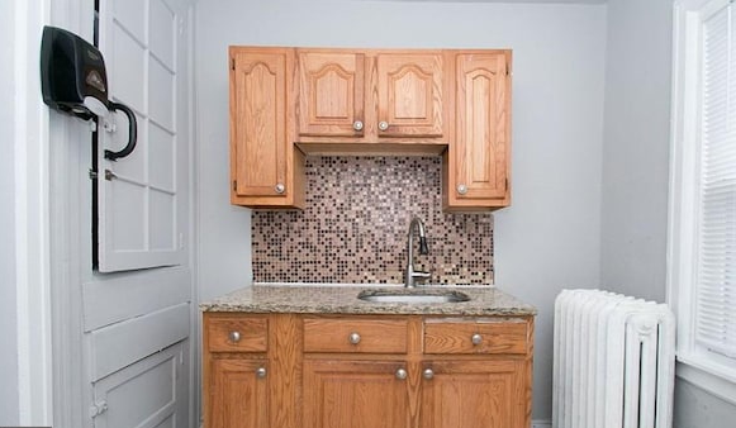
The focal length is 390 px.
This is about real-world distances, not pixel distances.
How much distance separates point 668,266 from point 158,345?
2.25 m

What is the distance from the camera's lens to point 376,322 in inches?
62.1

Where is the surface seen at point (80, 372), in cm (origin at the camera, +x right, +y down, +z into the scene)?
(-97, 54, 133)

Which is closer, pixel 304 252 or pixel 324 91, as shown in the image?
pixel 324 91

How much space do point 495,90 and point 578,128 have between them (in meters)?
0.71

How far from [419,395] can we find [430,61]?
1.49m

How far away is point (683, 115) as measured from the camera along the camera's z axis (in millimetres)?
1508

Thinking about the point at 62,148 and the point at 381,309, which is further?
the point at 381,309

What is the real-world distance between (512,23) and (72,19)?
205 centimetres

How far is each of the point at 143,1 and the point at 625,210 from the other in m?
2.46

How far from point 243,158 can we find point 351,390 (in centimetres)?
115

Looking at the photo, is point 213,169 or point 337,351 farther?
point 213,169

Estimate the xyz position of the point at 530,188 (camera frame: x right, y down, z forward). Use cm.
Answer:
(94, -15, 219)

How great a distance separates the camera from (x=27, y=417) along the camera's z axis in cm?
117

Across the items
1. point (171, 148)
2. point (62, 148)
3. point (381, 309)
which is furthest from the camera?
point (171, 148)

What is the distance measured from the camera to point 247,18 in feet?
7.27

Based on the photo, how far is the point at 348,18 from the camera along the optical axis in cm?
220

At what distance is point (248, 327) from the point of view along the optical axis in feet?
5.25

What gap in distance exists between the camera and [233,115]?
1.84m

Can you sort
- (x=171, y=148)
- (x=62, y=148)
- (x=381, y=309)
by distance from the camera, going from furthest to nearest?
(x=171, y=148) → (x=381, y=309) → (x=62, y=148)

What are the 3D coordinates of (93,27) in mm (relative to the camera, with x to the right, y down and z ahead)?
(-971, -661, 1403)

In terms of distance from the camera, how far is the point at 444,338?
5.11 feet

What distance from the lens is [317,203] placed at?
2192 millimetres
